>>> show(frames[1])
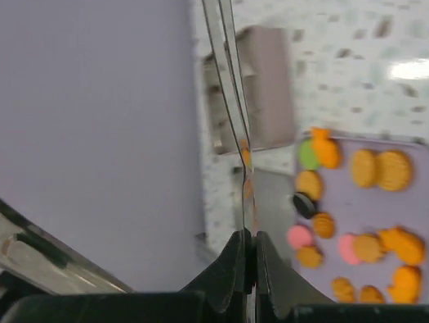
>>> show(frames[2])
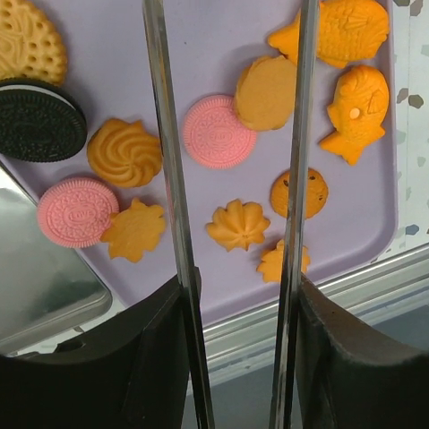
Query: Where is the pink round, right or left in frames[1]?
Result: right
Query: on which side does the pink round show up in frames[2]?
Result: left
